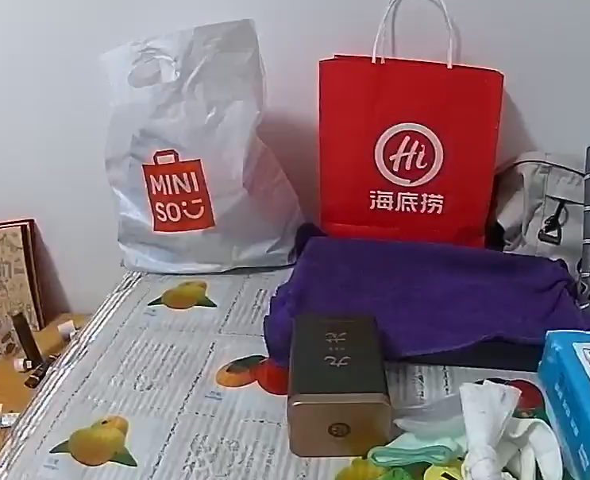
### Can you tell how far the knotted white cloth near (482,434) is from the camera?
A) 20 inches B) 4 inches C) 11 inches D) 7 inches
C

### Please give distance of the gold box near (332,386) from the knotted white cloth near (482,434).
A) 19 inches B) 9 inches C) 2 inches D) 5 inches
D

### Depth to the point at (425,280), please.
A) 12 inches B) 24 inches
B

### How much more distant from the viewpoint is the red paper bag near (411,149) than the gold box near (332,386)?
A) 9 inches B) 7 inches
A

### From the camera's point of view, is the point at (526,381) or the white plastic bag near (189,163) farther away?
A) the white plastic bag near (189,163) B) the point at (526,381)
A

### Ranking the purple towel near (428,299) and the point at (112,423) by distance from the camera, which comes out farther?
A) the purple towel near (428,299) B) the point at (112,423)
A

